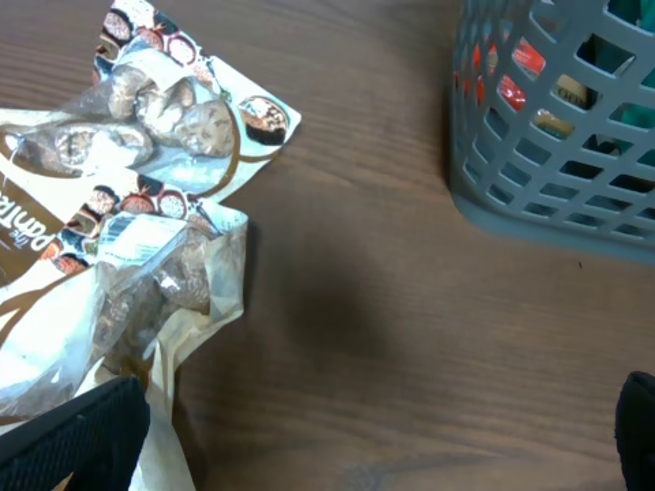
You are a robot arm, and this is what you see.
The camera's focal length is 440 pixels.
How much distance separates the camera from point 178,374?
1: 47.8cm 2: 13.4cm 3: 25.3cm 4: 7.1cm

3

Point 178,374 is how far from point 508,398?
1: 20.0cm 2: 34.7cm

1

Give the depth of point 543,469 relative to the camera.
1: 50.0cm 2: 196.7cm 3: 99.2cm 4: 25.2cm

4

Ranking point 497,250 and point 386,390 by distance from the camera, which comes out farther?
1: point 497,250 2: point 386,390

1

